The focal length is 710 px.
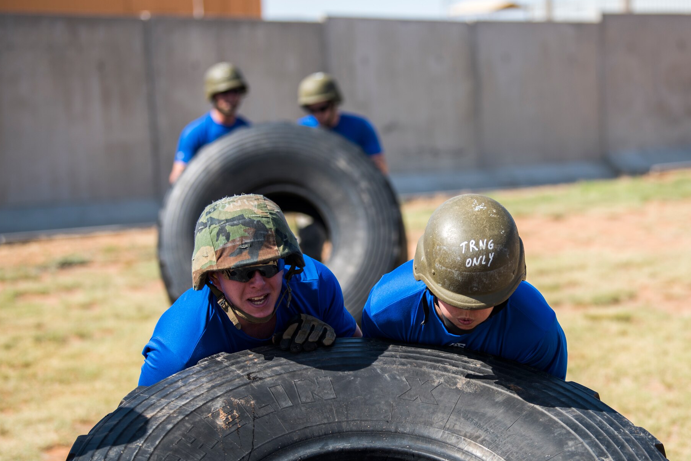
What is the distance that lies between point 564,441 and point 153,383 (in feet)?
4.36

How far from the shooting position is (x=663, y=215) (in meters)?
8.59

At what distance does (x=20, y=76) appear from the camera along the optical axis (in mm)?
9370

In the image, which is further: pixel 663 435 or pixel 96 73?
pixel 96 73

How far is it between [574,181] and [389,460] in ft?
36.3

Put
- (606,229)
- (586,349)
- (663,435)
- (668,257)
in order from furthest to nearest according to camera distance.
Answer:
(606,229) → (668,257) → (586,349) → (663,435)

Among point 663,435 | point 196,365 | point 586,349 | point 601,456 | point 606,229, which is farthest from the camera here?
point 606,229

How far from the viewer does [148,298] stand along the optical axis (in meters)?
6.15

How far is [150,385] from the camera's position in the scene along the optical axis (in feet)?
7.33

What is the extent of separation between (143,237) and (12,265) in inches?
68.6

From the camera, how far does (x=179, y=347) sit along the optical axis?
93.1 inches

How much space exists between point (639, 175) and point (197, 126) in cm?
946

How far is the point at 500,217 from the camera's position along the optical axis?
225 cm

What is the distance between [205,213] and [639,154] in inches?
484

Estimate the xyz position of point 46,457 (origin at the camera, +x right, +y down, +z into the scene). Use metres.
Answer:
(-1.46, 1.11, 3.43)

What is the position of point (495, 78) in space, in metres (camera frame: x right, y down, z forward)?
(2.57, -2.60, 12.08)

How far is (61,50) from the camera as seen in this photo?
954cm

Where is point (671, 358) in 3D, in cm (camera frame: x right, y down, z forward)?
(199, 78, 427)

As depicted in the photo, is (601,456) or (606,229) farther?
(606,229)

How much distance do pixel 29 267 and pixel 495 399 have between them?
21.5ft

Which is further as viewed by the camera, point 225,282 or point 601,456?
point 225,282

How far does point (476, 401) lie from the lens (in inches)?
80.8

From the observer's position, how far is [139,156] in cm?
997
